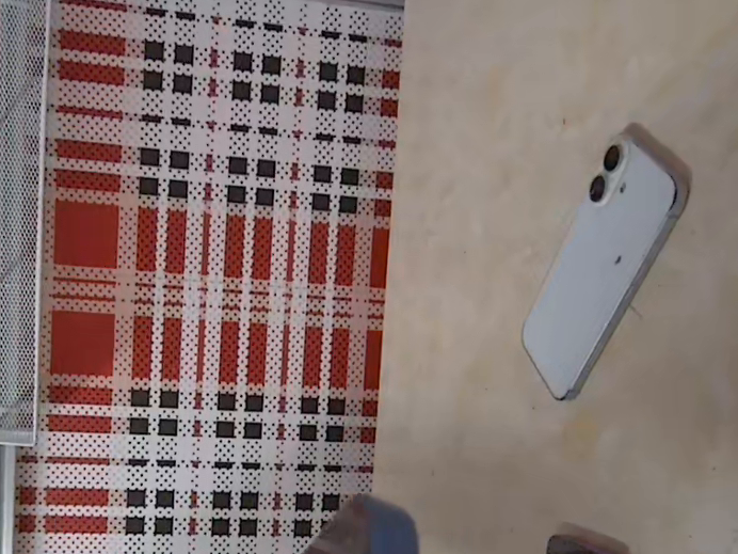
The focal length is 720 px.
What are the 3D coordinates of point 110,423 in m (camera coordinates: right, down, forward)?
(-0.294, 0.155, 0.769)

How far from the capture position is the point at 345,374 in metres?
0.869

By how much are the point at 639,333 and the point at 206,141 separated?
54.3cm

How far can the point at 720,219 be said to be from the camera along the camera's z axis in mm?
404

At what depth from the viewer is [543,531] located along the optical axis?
0.504 metres

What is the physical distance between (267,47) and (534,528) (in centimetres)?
58.8

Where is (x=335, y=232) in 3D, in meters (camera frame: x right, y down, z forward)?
(-0.046, -0.046, 0.877)

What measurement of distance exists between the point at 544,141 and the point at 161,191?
1.420 feet

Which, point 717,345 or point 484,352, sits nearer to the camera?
point 717,345

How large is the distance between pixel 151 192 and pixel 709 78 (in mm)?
563

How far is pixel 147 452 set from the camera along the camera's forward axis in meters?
0.782

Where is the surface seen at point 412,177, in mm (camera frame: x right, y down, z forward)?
(37, -90, 784)

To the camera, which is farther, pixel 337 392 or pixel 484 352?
pixel 337 392

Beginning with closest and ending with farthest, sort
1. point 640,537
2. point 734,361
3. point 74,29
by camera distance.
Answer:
1. point 734,361
2. point 640,537
3. point 74,29

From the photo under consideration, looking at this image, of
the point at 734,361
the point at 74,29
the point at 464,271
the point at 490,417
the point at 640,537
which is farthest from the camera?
the point at 74,29

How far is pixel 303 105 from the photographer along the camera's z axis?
2.872 feet

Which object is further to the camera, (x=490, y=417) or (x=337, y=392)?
(x=337, y=392)

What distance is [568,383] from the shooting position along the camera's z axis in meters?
0.488

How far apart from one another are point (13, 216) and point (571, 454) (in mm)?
567

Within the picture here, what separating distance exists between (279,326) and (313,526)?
0.230 meters

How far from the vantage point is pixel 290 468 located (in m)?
0.838

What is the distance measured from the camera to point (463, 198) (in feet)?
2.197

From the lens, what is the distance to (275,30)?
34.27 inches
